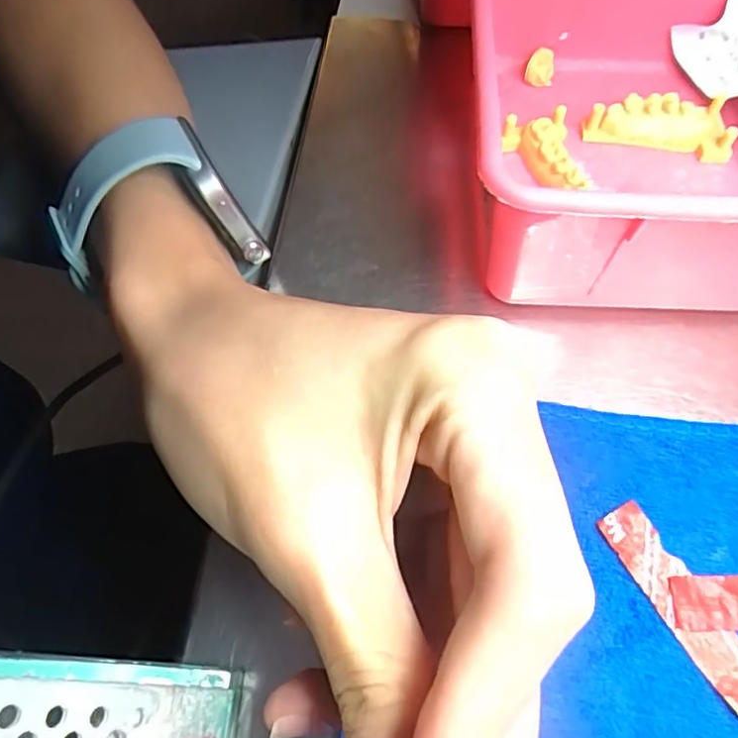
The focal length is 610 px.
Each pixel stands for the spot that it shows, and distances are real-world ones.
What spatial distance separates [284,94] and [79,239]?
0.578ft

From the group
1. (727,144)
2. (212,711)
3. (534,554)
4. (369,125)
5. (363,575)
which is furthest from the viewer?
(369,125)

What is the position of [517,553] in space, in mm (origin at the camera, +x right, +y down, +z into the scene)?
(23, 29, 94)

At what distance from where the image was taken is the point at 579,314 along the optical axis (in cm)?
20.9

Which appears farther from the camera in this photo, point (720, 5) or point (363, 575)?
point (720, 5)

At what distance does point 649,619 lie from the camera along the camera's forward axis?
0.530ft

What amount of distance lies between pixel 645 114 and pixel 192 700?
247 mm

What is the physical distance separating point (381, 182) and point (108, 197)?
20.6 centimetres

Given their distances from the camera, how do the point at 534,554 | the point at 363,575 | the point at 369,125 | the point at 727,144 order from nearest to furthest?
the point at 534,554 < the point at 363,575 < the point at 727,144 < the point at 369,125

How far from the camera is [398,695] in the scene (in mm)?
105

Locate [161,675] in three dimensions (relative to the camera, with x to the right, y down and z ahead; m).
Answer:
(-0.049, 0.074, 0.148)

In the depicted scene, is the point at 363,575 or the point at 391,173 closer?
the point at 363,575

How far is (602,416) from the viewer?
18.9 centimetres

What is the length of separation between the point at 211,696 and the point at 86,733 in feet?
0.09

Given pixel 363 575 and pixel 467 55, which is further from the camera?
pixel 467 55

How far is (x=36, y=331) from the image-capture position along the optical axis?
1.469 feet

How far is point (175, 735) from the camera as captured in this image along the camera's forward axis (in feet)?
0.49

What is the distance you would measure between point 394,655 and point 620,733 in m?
0.08

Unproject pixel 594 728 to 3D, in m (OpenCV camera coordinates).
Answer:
(0.057, 0.091, 0.151)

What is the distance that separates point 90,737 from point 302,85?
0.944 ft

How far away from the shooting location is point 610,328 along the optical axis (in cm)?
20.7

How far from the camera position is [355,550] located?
0.387ft

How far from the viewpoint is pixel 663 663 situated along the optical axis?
157 mm
